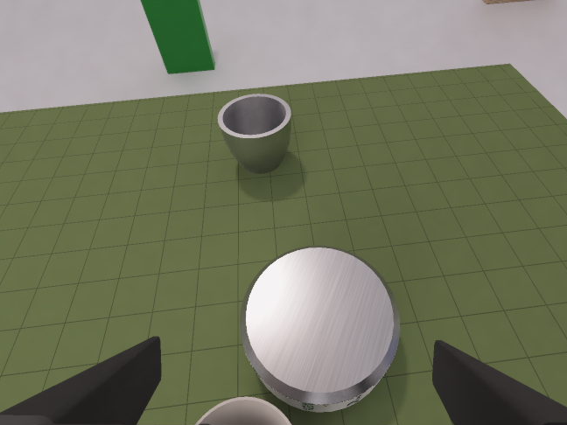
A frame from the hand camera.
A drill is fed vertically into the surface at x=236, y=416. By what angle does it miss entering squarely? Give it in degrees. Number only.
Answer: 80
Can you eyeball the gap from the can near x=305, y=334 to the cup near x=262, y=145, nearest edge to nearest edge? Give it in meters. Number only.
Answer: 0.09
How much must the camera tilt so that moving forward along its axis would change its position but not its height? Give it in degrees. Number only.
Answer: 52
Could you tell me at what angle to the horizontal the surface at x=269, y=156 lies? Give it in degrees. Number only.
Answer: 80
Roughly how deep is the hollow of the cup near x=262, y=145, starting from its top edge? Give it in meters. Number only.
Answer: 0.04
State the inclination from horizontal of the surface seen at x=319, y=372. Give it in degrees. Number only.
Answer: 0
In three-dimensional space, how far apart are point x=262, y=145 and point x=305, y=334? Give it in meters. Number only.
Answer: 0.14
